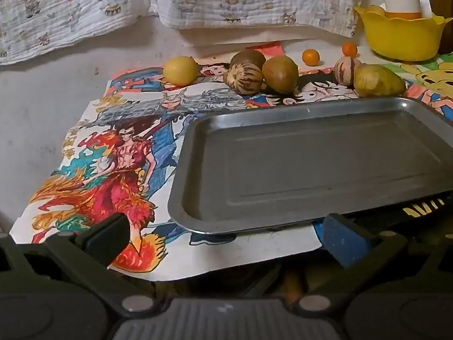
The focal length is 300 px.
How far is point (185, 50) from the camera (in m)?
0.644
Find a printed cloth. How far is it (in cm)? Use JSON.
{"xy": [122, 151], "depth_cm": 34.9}
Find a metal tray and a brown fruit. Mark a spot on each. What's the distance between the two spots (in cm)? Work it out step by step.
Metal tray: at (283, 165), depth ≈ 29.2 cm
Brown fruit: at (280, 70), depth ≈ 43.6 cm
Gap in the image plane ≈ 13.3 cm
Depth gap = 43.6 − 29.2 = 14.4 cm
Distance = √(gap in the image plane² + depth gap²) = √(13.3² + 14.4²) = 19.6 cm
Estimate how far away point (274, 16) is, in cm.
60.4
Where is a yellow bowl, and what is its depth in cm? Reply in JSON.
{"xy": [398, 39], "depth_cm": 50.8}
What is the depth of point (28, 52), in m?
0.569
